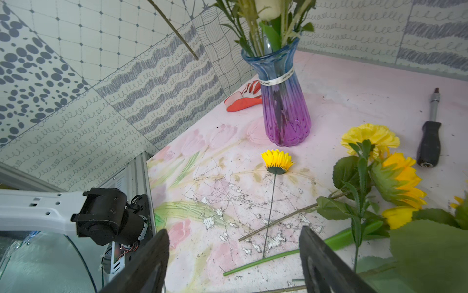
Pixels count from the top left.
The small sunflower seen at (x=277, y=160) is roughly 6cm across.
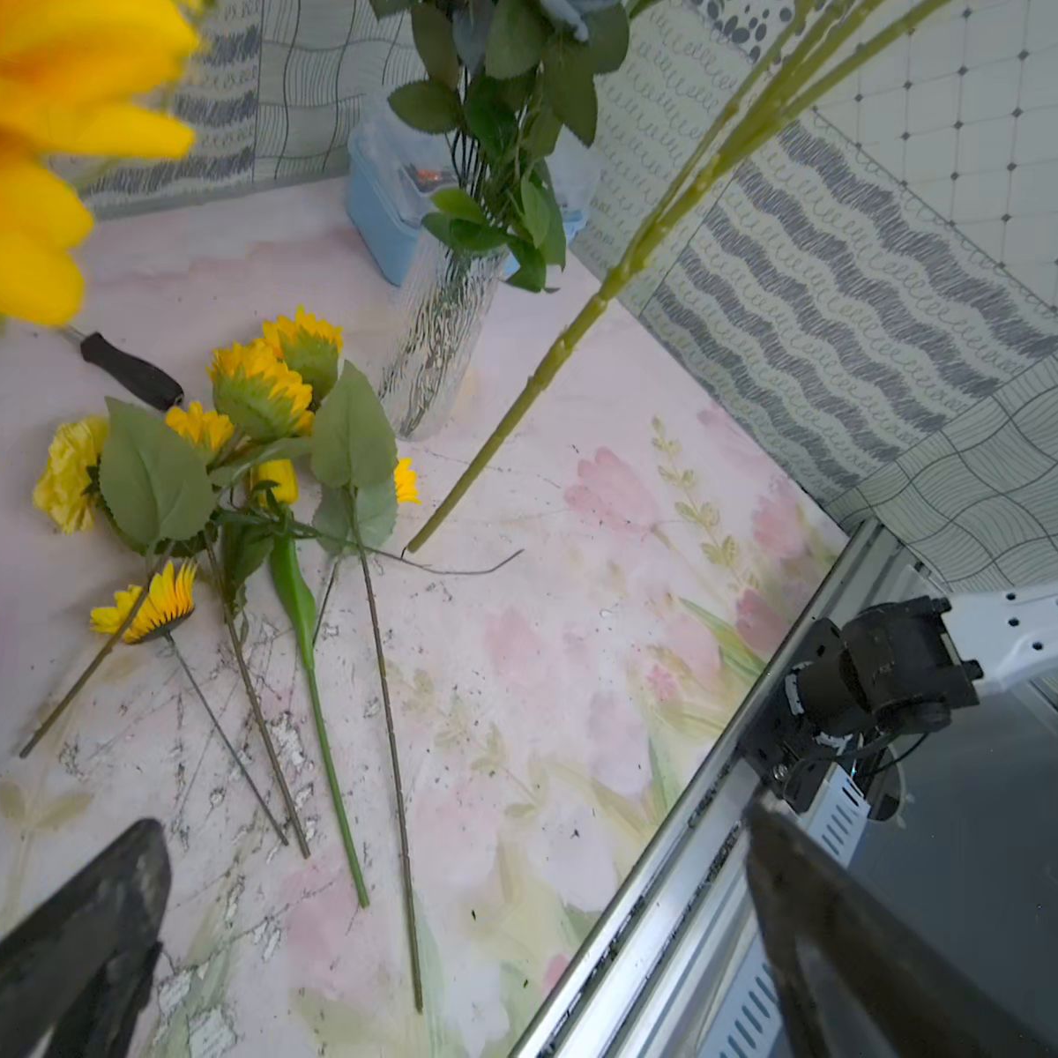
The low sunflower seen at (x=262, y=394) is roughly 6cm across.
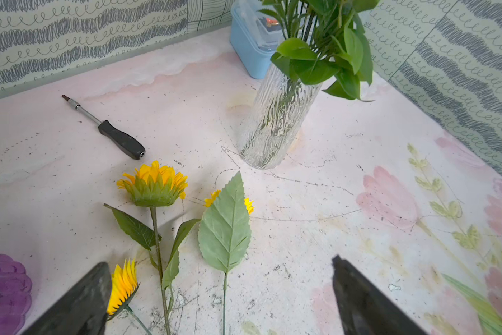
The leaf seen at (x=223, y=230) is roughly 6cm across.
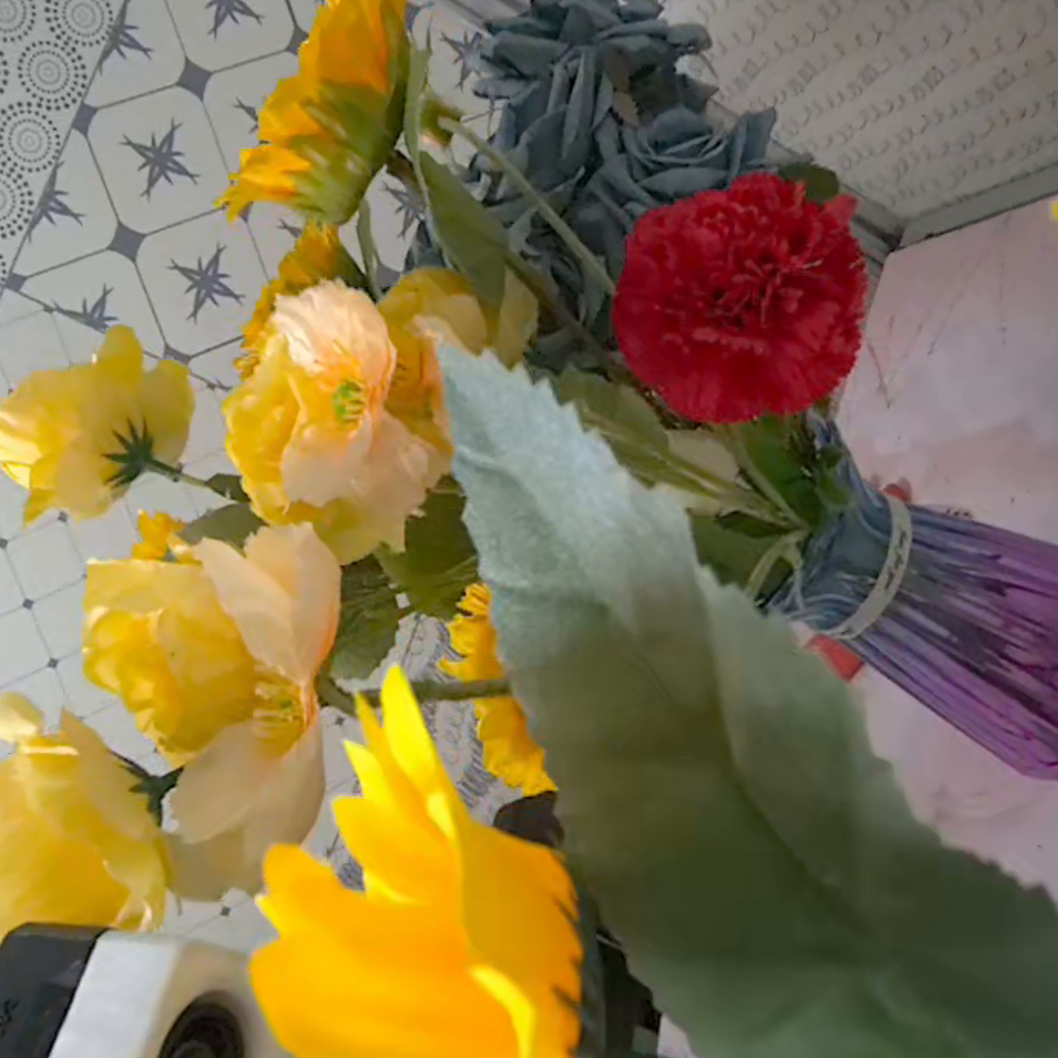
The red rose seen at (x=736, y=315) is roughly 7cm across.
